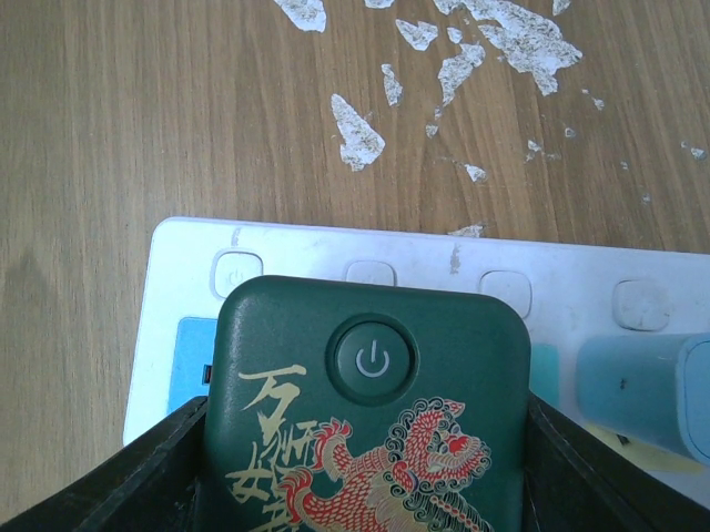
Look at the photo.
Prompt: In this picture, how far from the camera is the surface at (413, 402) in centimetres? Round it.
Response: From where the picture was taken, the surface at (413, 402) is about 7 centimeters away.

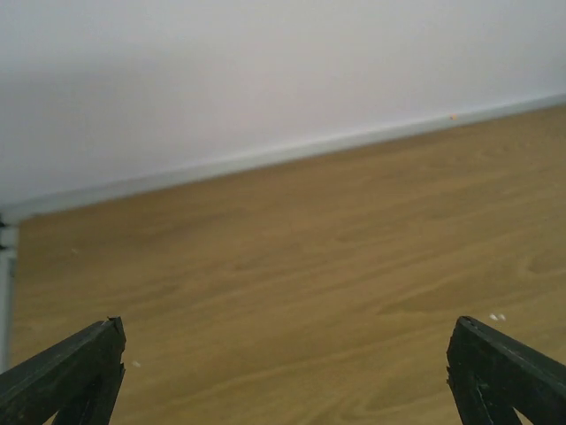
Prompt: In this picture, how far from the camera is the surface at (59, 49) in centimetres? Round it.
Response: From where the picture was taken, the surface at (59, 49) is about 29 centimeters away.

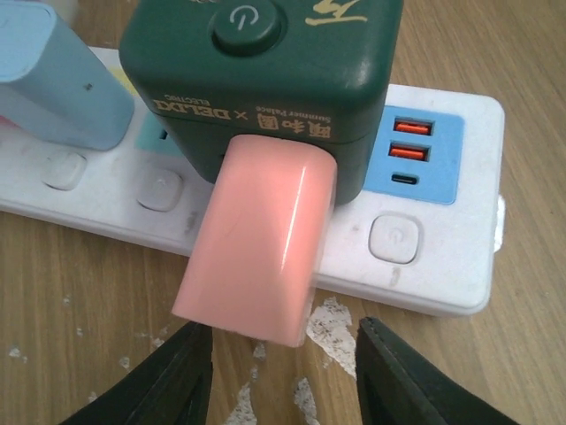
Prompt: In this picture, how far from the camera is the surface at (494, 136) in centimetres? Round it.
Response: From where the picture was taken, the surface at (494, 136) is about 12 centimeters away.

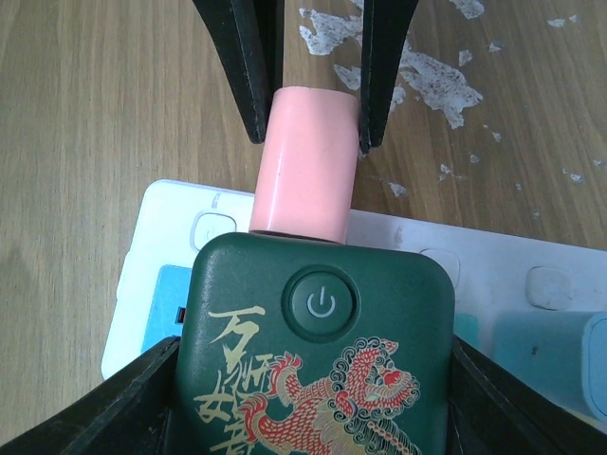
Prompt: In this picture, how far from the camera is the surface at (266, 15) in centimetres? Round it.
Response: From where the picture was taken, the surface at (266, 15) is about 11 centimeters away.

